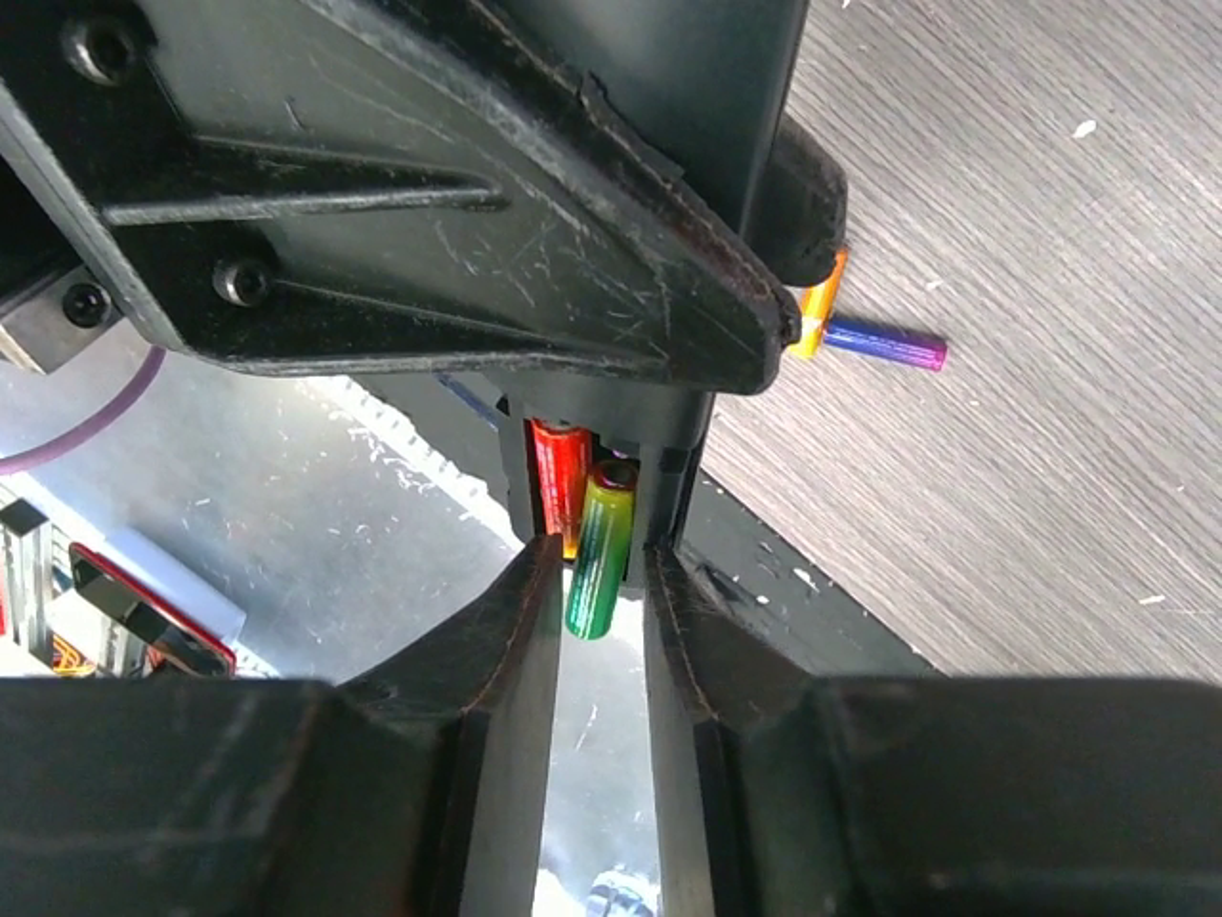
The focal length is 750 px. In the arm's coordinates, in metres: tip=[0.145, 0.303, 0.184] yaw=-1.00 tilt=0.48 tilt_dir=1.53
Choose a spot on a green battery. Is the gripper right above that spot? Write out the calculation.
Green battery: at (604, 543)
Spot straight below the gripper: (599, 548)
Offset right in the picture ≈ 0.004 m
Offset up in the picture ≈ 0.008 m
Picture right, in the arm's axes = (cos(yaw), sin(yaw)) = (cos(-1.00), sin(-1.00)) = (0.540, -0.841)
Picture up, in the arm's axes = (-sin(yaw), cos(yaw)) = (0.841, 0.540)
Move = offset right * picture right + offset up * picture up = 0.004 * (0.540, -0.841) + 0.008 * (0.841, 0.540) = (0.009, 0.001) m
Goal = tip + move = (0.145, 0.303) + (0.009, 0.001) = (0.154, 0.304) m
Length of the move = sqrt(0.009^2 + 0.001^2) = 0.009 m
Lined up (within 0.02 m)? 0.009 < 0.02, so yes
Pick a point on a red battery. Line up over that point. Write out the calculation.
Red battery: at (562, 447)
Spot straight below the gripper: (599, 548)
Offset right in the picture ≈ -0.003 m
Offset up in the picture ≈ 0.029 m
Picture right, in the arm's axes = (cos(yaw), sin(yaw)) = (cos(-1.00), sin(-1.00)) = (0.540, -0.841)
Picture up, in the arm's axes = (-sin(yaw), cos(yaw)) = (0.841, 0.540)
Move = offset right * picture right + offset up * picture up = -0.003 * (0.540, -0.841) + 0.029 * (0.841, 0.540) = (0.023, 0.018) m
Goal = tip + move = (0.145, 0.303) + (0.023, 0.018) = (0.168, 0.321) m
Length of the move = sqrt(0.023^2 + 0.018^2) = 0.029 m
Lined up before moving (within 0.02 m)? 0.029 >= 0.02, so no
